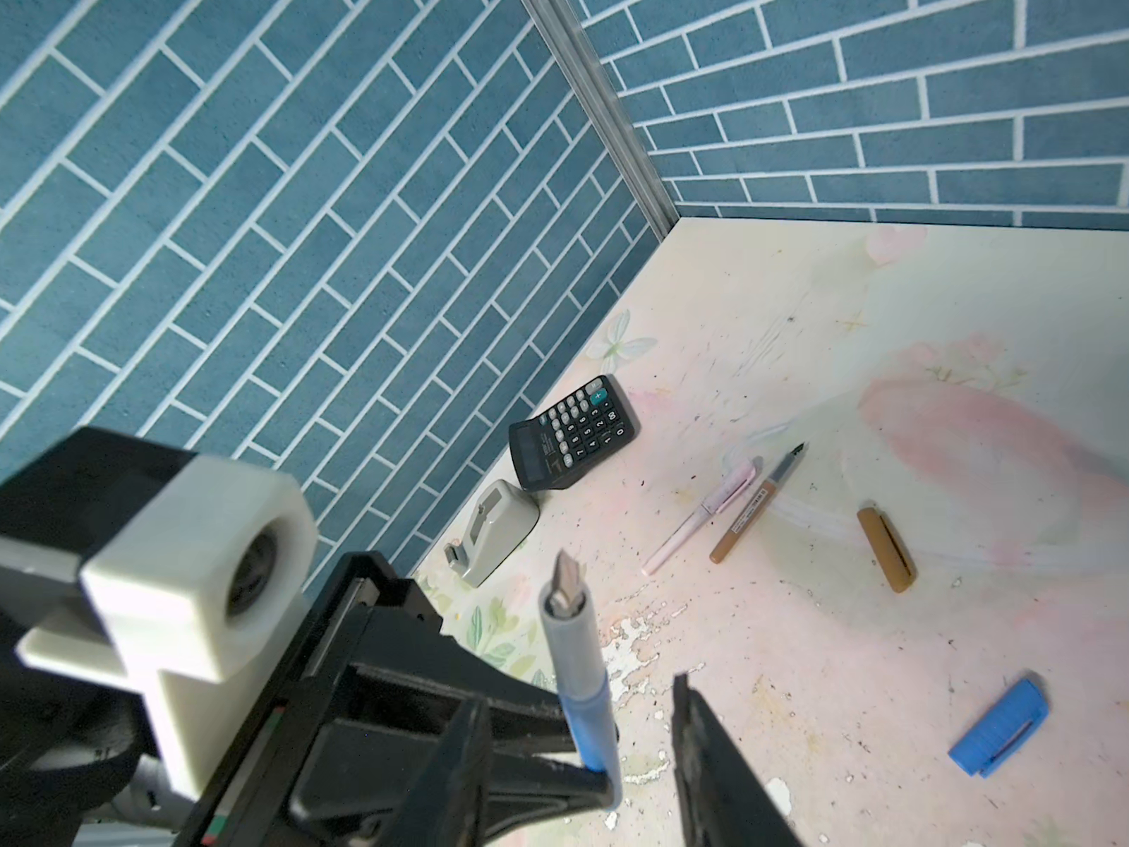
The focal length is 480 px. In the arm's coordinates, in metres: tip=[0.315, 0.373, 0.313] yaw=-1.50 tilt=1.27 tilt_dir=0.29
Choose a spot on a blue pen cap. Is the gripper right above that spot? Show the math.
Blue pen cap: pixel (1016, 716)
Where the gripper would land: (860, 834)
Gap right in the picture: about 0.098 m
Gap up in the picture: about 0.042 m
Picture right, in the arm's axes = (cos(yaw), sin(yaw)) = (cos(-1.50), sin(-1.50)) = (0.071, -0.997)
Picture up, in the arm's axes = (-sin(yaw), cos(yaw)) = (0.997, 0.071)
Move = gap right * picture right + gap up * picture up = 0.098 * (0.071, -0.997) + 0.042 * (0.997, 0.071) = (0.049, -0.095) m
New position = tip + move = (0.315, 0.373) + (0.049, -0.095) = (0.364, 0.278) m
Length of the move = sqrt(0.049^2 + (-0.095)^2) = 0.107 m
Lined up (within 0.02 m)? 0.107 >= 0.02, so no
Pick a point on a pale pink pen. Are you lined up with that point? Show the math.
Pale pink pen: pixel (739, 481)
Where the gripper would land: (860, 834)
Gap right in the picture: about -0.008 m
Gap up in the picture: about 0.236 m
Picture right, in the arm's axes = (cos(yaw), sin(yaw)) = (cos(-1.50), sin(-1.50)) = (0.071, -0.997)
Picture up, in the arm's axes = (-sin(yaw), cos(yaw)) = (0.997, 0.071)
Move = gap right * picture right + gap up * picture up = -0.008 * (0.071, -0.997) + 0.236 * (0.997, 0.071) = (0.235, 0.025) m
New position = tip + move = (0.315, 0.373) + (0.235, 0.025) = (0.550, 0.398) m
Length of the move = sqrt(0.235^2 + 0.025^2) = 0.236 m
Lined up (within 0.02 m)? 0.236 >= 0.02, so no
